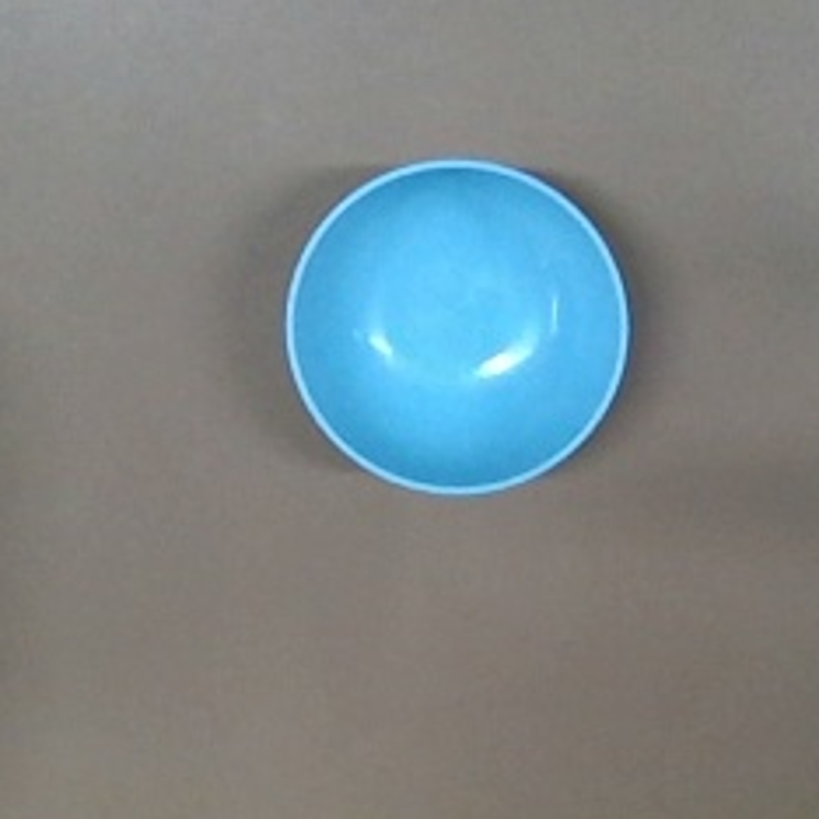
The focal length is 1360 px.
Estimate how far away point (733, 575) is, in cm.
61.2
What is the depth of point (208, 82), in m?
0.566
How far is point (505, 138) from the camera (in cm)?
56.9
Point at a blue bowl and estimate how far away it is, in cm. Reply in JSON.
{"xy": [456, 292], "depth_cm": 58.0}
